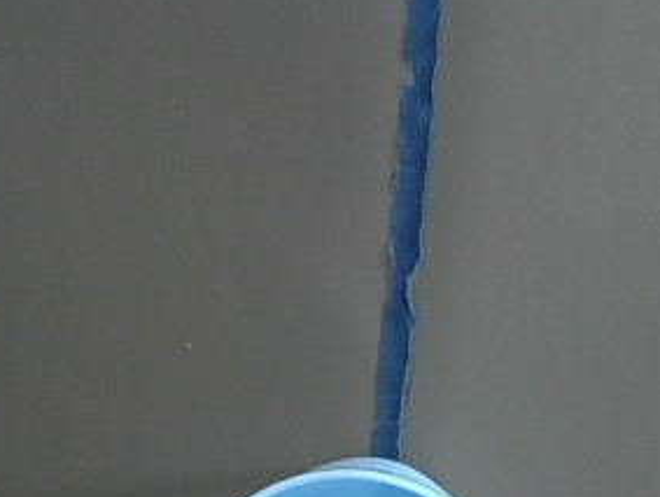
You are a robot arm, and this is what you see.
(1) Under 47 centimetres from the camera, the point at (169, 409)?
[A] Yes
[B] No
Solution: [A]
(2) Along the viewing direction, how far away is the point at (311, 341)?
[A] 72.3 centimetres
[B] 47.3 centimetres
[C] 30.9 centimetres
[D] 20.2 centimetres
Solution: [C]
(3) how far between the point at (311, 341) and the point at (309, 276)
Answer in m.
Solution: 0.019 metres.
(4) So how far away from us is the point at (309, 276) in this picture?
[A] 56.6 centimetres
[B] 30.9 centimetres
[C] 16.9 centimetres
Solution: [B]
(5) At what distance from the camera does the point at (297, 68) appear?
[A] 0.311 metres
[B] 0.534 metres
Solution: [A]
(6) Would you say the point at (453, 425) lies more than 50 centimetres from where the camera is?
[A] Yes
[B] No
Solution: [B]
